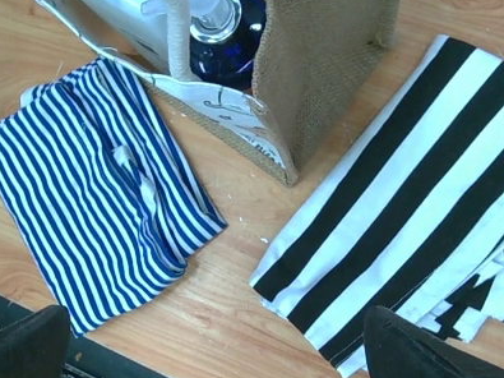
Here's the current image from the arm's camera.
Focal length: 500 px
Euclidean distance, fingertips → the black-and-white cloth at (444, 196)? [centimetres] 25.8
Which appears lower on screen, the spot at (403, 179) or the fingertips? the fingertips
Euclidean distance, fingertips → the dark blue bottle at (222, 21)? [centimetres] 15.9
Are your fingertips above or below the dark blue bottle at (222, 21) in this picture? below
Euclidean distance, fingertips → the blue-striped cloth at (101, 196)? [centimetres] 29.5
